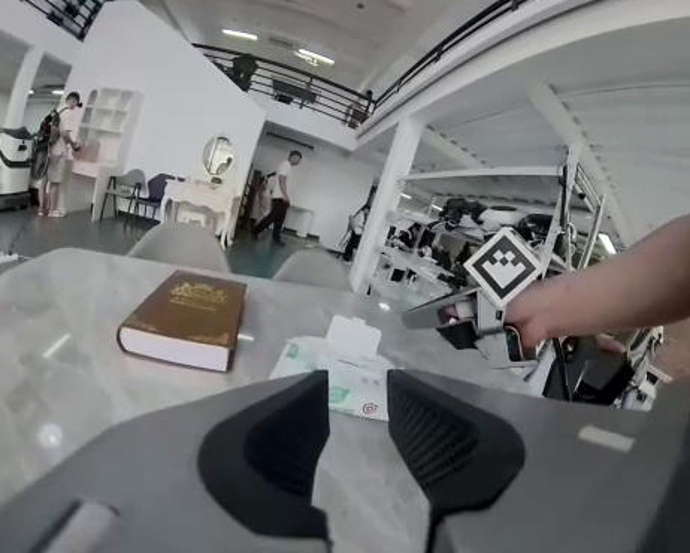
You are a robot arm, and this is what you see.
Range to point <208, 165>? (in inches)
About 113.7 in
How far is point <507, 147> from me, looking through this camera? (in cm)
About 246.9 cm
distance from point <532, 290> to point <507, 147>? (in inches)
About 141.8 in
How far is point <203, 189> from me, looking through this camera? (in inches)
About 105.4 in
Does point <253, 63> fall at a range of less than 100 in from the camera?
No
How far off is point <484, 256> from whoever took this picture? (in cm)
About 23.1 cm
